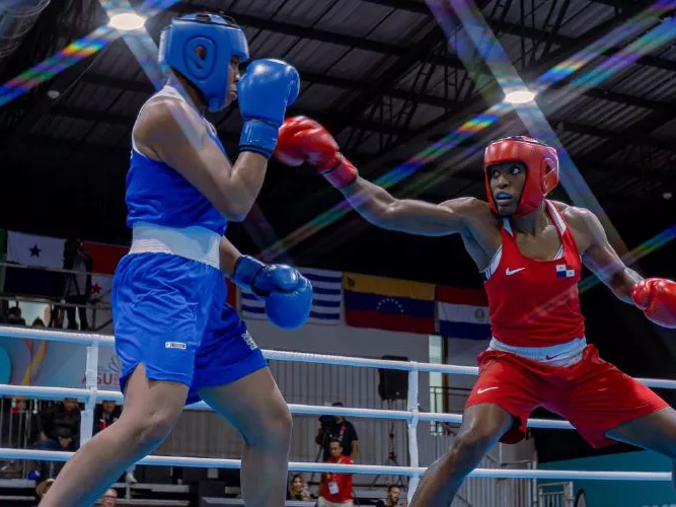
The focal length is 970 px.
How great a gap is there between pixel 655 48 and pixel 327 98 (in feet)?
13.8

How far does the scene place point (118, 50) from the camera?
11389mm

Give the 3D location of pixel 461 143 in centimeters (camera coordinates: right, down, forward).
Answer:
(173, -153, 1361)

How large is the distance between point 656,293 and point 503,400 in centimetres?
65

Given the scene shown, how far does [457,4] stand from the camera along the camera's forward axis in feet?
36.2

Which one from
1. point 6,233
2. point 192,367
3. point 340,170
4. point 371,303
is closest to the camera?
point 192,367

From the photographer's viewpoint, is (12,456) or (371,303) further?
(371,303)

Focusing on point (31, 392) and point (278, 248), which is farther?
point (278, 248)

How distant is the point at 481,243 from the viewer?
3228 millimetres

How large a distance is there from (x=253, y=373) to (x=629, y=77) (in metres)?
11.2

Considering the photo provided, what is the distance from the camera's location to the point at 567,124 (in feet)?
44.6

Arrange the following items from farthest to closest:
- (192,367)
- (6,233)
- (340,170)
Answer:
(6,233), (340,170), (192,367)

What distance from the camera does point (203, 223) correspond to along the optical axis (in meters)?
2.30

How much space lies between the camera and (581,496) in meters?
13.1

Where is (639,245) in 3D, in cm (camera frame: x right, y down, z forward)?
(468, -12, 1518)

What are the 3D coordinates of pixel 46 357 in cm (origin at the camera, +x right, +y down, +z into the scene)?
(-329, 117, 1095)

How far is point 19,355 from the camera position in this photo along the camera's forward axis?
10.9 metres

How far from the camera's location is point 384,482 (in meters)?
12.7

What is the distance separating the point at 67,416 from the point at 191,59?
23.6ft

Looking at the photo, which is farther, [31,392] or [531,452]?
[531,452]

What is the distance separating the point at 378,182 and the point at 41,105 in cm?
535

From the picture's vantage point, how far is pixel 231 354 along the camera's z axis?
7.79 feet

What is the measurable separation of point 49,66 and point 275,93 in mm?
8284
